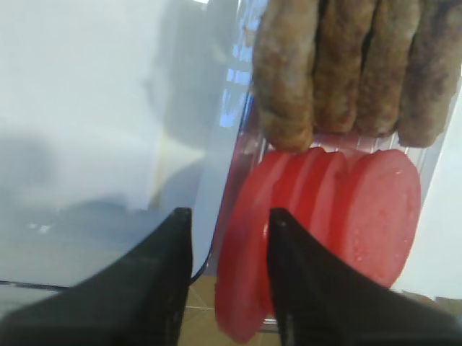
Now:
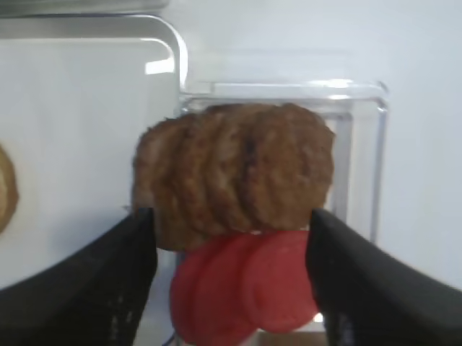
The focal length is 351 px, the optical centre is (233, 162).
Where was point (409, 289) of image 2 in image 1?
on the gripper
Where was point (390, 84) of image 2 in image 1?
out of view
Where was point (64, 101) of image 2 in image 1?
out of view
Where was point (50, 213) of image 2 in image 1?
out of view
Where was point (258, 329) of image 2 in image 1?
hidden
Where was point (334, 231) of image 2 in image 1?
on the gripper
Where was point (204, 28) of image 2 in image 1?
out of view
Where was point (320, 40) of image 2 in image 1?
out of view
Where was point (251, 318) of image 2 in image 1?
hidden
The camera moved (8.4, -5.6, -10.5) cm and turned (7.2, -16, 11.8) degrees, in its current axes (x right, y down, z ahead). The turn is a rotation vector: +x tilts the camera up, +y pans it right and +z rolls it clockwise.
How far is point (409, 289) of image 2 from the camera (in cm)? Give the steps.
Same point in image 1: it moves with the camera, so can't triangulate
Depth ≈ 6.9 cm
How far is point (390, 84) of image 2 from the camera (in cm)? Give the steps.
Same point in image 1: out of view, so can't triangulate
Depth ≈ 27.2 cm
